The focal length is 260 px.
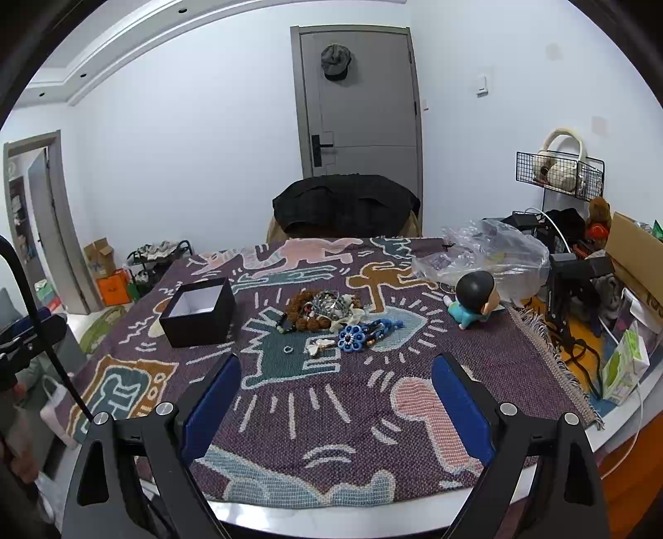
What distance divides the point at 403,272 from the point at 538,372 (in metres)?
0.33

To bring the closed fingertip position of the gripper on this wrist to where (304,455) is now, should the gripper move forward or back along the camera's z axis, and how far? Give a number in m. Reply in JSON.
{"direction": "forward", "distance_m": 0.077}

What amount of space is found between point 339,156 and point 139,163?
168.5 cm

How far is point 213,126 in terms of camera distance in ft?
4.75

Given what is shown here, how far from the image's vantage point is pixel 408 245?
0.62 metres

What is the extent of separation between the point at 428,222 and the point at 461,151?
70.8cm

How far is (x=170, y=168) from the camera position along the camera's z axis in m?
1.55

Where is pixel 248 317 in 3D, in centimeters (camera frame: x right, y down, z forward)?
(-15.0, 5.5, 42.2)

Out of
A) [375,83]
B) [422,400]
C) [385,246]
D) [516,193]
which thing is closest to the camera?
[422,400]

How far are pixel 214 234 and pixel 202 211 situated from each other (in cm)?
21.8

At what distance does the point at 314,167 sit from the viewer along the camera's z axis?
65.85 inches

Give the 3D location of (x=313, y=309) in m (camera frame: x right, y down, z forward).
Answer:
(-0.035, 0.038, 0.401)

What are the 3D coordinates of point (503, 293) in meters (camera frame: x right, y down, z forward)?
(0.276, 0.013, 0.356)

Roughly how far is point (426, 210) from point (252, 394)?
181.8 cm

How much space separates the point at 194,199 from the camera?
170.3 cm

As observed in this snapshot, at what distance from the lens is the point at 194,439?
0.201ft

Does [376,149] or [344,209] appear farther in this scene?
[376,149]

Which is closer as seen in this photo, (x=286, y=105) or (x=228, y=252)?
(x=228, y=252)

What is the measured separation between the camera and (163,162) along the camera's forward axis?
4.975ft

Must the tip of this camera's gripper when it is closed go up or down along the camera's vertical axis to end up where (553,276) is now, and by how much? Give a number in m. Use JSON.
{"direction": "up", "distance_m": 0.051}

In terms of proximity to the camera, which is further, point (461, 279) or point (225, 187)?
point (225, 187)

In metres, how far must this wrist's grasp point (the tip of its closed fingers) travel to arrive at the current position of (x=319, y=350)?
0.22

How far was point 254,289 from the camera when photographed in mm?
508

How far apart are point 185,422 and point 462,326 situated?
36.8cm

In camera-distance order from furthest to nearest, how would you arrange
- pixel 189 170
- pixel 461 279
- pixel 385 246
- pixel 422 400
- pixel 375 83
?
1. pixel 189 170
2. pixel 375 83
3. pixel 385 246
4. pixel 461 279
5. pixel 422 400

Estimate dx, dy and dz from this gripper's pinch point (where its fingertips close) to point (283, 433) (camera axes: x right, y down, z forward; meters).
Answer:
(-0.056, 0.118, 0.101)

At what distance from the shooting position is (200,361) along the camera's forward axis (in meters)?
0.33
